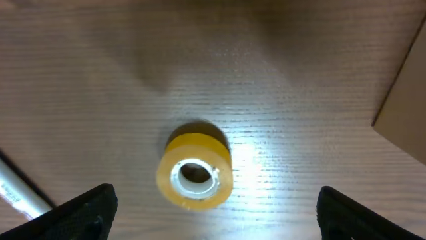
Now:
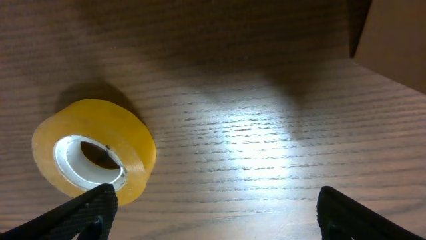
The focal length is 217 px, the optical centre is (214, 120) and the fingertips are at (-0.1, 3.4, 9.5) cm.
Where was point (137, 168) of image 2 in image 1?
[227, 179]
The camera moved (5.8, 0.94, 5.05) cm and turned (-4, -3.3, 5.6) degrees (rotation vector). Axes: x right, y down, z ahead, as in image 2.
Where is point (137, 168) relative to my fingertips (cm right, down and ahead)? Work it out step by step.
Same point in image 1: (227, 179)
Lens distortion: small
Corrected for the turn = (227, 179) rotated by (4, 3.3, -5.6) degrees = (244, 161)
Shift in x = 244 − 137 = 107 px
Pixels from centre = 244 − 214 = 30 px
Depth = (focal length × move right − pixels from centre × move ahead) / shift = (217 × 5.8 − 30 × 5.05) / 107 = (1258.6 − 151.5) / 107 = 1107.1 / 107 = 10.3 cm
Right of the camera = (x − centre x) × depth / focal length = (137 − 214) × 10.3 / 217 = -3.7 cm
Down from the camera = (y − centre y) × depth / focal length = (168 − 120) × 10.3 / 217 = 2.3 cm
From the fingertips = (right, down, depth) − fingertips = (-3.7, 2.3, 10.3) − (-0.1, 3.4, 9.5) = (-3.6, -1.1, 0.8) cm
Is that point where the fingertips would close? maybe
